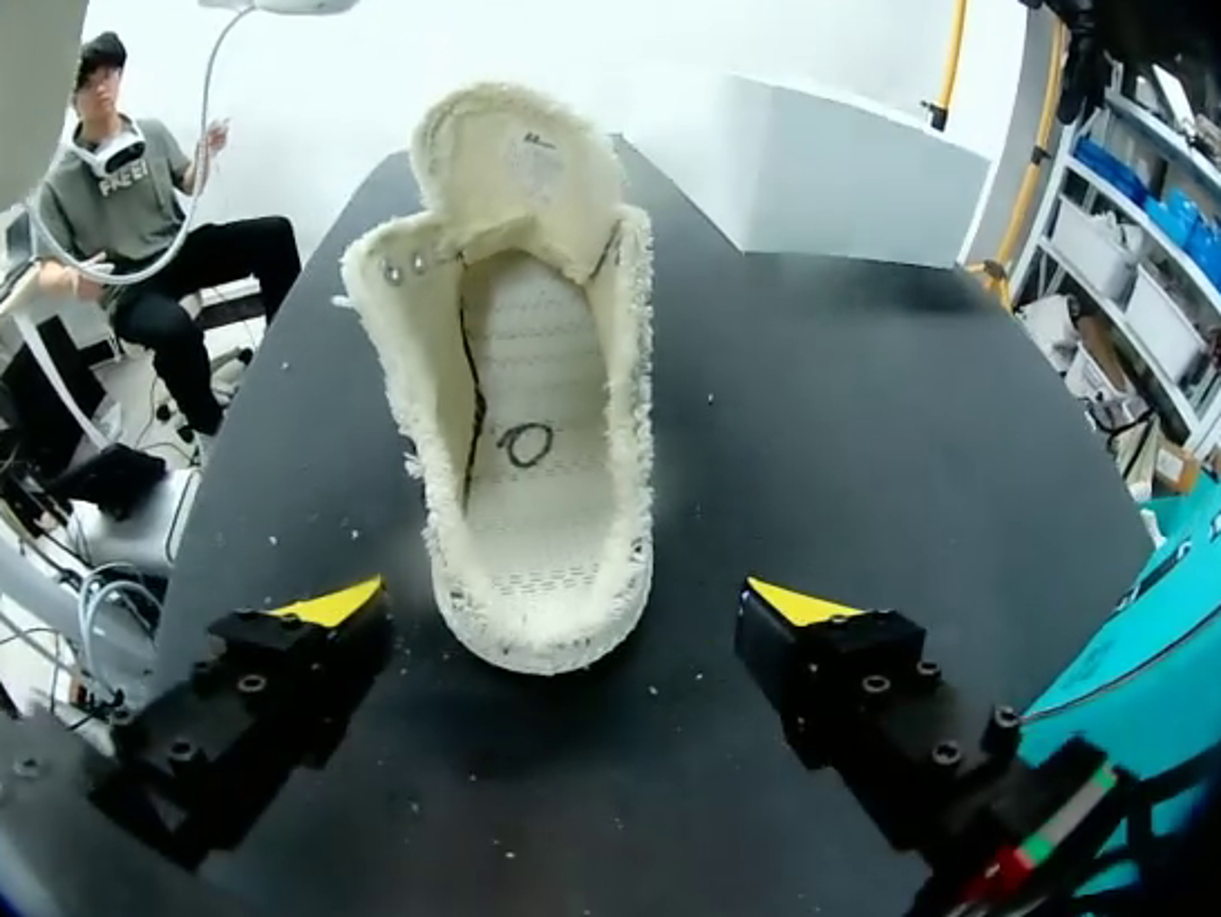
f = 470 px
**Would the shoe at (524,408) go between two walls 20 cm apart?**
Yes

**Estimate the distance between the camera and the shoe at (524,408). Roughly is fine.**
Depth: 21 cm.

